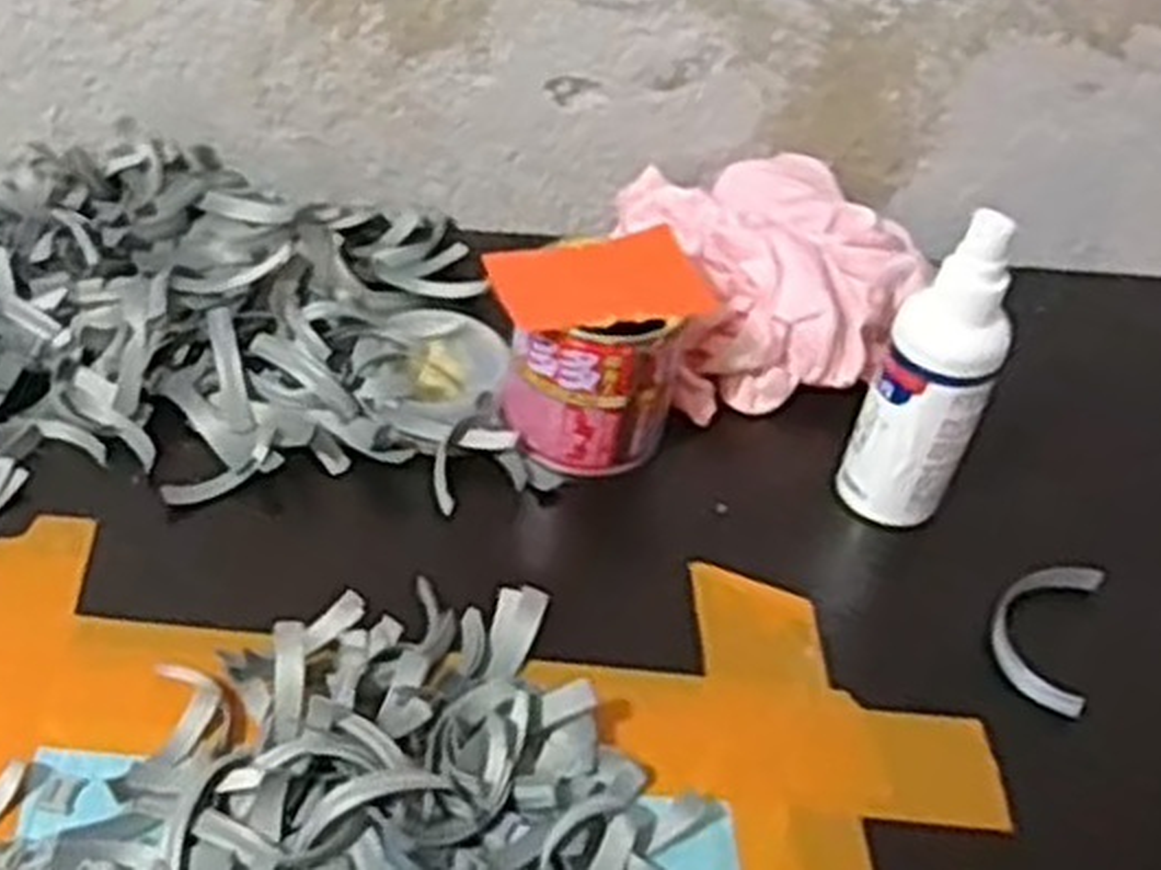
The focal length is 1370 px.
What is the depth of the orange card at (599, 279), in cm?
52.1
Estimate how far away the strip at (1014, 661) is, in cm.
49.7
